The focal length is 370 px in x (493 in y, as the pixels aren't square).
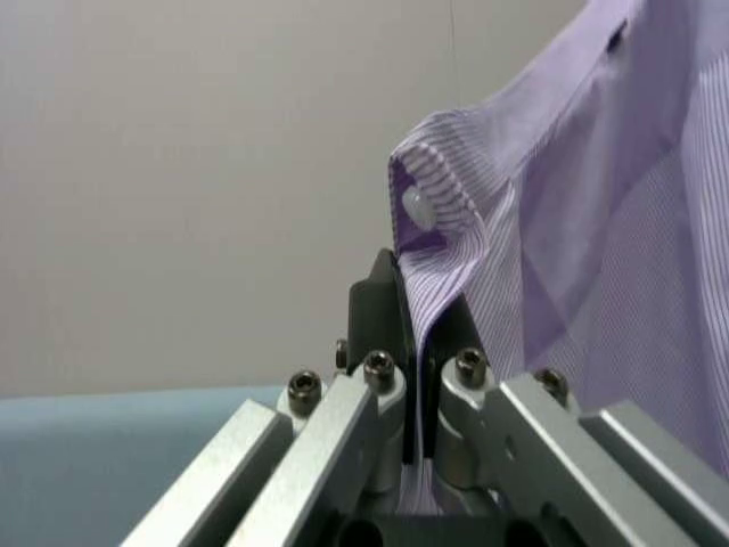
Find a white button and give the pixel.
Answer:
(419, 209)

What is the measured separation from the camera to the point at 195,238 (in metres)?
0.756
